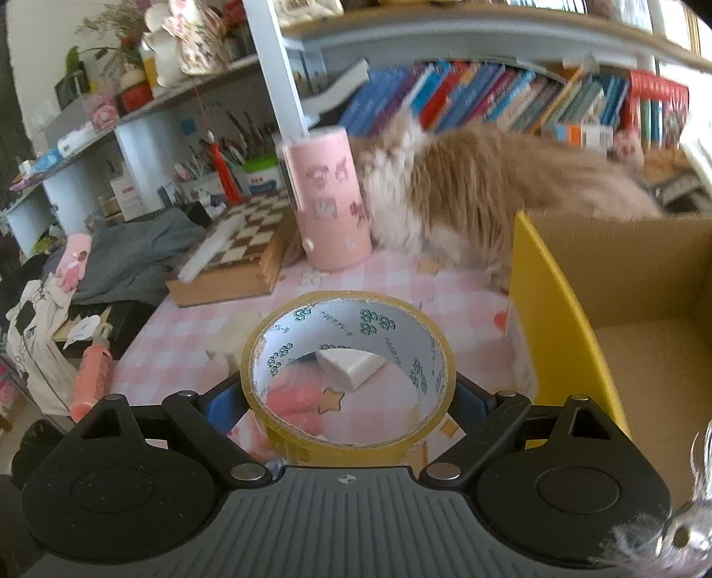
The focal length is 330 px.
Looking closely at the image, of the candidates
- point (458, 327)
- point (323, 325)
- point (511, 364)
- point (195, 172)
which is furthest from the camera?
point (195, 172)

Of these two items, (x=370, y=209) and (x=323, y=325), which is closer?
(x=323, y=325)

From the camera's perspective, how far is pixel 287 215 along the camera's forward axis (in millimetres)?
480

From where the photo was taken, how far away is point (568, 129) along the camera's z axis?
0.403m

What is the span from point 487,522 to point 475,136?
41.0 cm

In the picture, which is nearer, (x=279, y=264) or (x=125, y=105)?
(x=279, y=264)

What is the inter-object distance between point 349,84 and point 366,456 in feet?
1.718

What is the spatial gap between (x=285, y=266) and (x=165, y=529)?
1.327 ft

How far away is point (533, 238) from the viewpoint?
0.168 metres

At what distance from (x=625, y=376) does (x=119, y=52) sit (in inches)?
44.78

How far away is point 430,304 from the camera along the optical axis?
318 mm

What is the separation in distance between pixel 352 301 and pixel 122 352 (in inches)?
15.53

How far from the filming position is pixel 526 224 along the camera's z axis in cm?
18.1

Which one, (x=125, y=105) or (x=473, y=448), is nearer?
(x=473, y=448)

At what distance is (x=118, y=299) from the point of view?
0.427 meters

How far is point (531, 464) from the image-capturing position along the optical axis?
0.053 metres

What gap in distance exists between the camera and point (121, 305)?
42.2cm

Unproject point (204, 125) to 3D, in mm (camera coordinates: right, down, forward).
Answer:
(-365, -446, 734)

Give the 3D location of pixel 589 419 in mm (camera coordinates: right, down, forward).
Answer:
(66, 33, 67)

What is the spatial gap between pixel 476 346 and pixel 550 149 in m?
0.247

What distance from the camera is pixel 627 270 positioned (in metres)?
0.192

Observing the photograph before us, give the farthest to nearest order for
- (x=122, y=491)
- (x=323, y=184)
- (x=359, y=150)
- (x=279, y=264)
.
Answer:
(x=279, y=264), (x=359, y=150), (x=323, y=184), (x=122, y=491)

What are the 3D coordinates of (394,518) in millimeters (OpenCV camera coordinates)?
(8, 36, 44)
